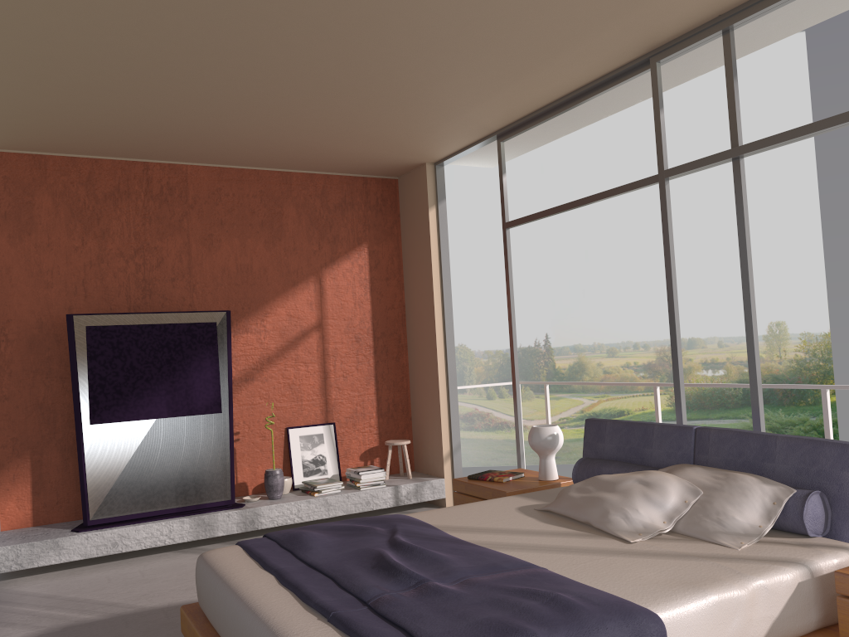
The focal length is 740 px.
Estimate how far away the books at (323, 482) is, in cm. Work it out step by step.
Opposite edges: (299, 486), (342, 484)
Physical size: about 36.8 cm
Size in the image = sqrt((342 - 299)^2 + (486 - 484)^2) = 43 px
Distance = focal length * physical size / size in the image = 740 * 36.8 / 43 = 633.3 cm
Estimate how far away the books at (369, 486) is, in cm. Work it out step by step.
Opposite edges: (346, 485), (386, 486)
Physical size: about 34.7 cm
Size in the image = sqrt((386 - 346)^2 + (486 - 485)^2) = 40 px
Distance = focal length * physical size / size in the image = 740 * 34.7 / 40 = 642.0 cm
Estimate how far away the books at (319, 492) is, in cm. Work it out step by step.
Opposite edges: (300, 491), (343, 488)
Physical size: about 36.8 cm
Size in the image = sqrt((343 - 300)^2 + (491 - 488)^2) = 43 px
Distance = focal length * physical size / size in the image = 740 * 36.8 / 43 = 633.3 cm
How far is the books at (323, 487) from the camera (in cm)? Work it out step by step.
Opposite edges: (304, 490), (343, 486)
Physical size: about 34.2 cm
Size in the image = sqrt((343 - 304)^2 + (490 - 486)^2) = 39 px
Distance = focal length * physical size / size in the image = 740 * 34.2 / 39 = 648.9 cm
